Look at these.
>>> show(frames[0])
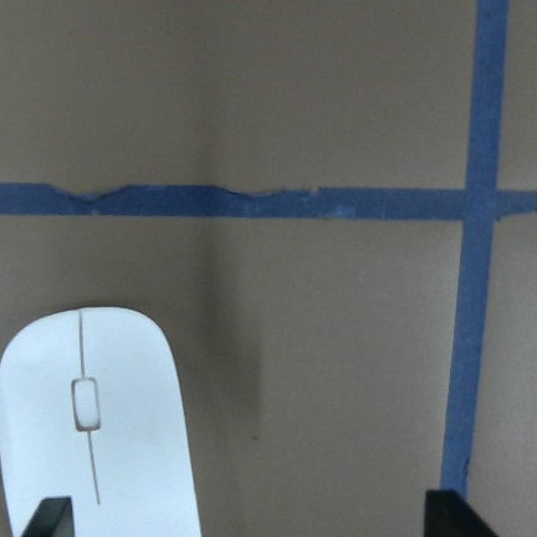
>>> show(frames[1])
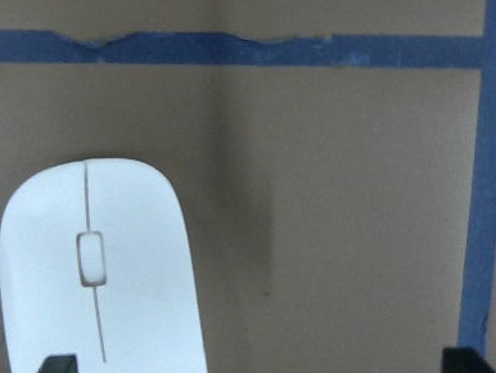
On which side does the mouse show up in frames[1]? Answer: Left.
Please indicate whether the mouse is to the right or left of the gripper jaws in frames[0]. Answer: Left.
